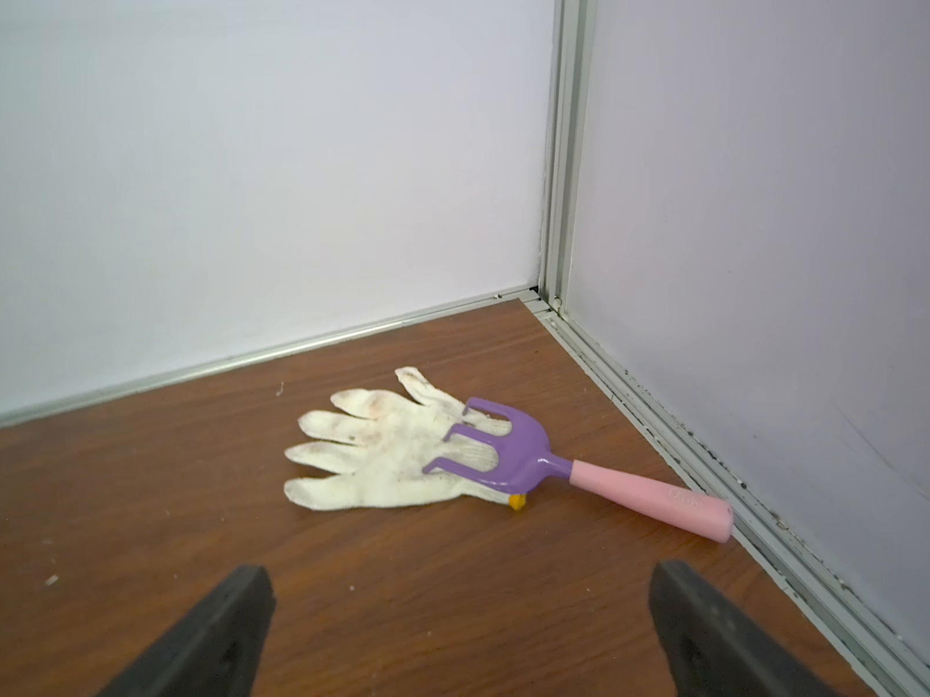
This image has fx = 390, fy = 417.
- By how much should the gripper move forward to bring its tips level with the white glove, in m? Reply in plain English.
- About 0.198 metres.
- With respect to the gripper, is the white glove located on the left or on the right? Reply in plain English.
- Left!
